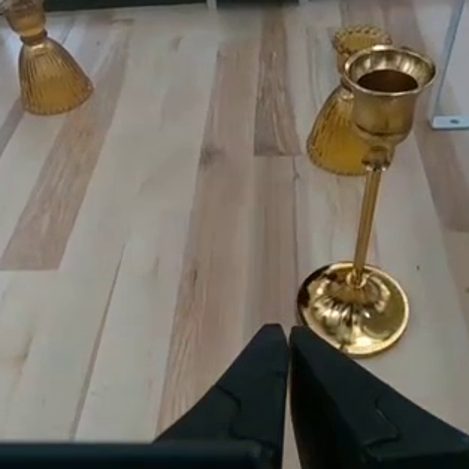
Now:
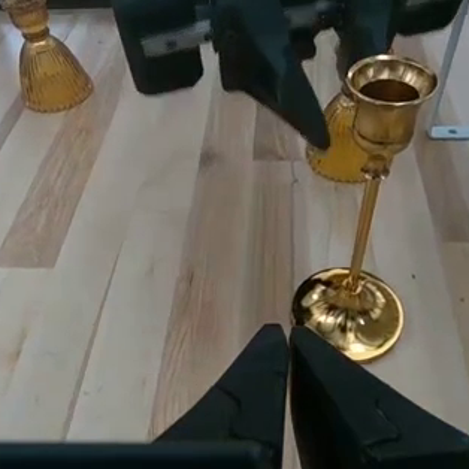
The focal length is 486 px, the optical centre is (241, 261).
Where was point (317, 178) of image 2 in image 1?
[318, 172]
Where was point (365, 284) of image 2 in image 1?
[369, 277]
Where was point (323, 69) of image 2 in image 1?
[322, 62]
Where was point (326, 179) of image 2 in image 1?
[327, 173]
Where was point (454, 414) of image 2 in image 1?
[463, 405]
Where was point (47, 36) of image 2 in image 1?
[44, 39]
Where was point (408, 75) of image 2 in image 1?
[406, 65]
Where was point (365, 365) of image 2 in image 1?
[369, 359]
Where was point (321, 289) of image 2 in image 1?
[326, 283]
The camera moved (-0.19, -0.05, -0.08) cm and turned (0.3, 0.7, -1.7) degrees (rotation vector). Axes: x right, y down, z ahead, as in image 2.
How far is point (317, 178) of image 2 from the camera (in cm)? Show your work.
Same point in image 1: (318, 172)
Lens distortion: small
Without the rotation = (318, 172) rotated by (-0.3, -0.7, 1.7) degrees = (314, 177)
Disparity in x = 314 - 317 = -3 px, too small to triangulate
Estimated depth: about 37.7 cm
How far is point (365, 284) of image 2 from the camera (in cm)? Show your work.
Same point in image 1: (369, 277)
Lens distortion: small
Without the rotation = (369, 277) rotated by (-0.3, -0.7, 1.7) degrees = (362, 283)
Disparity in x = 362 - 365 = -3 px, too small to triangulate
Estimated depth: about 28.9 cm
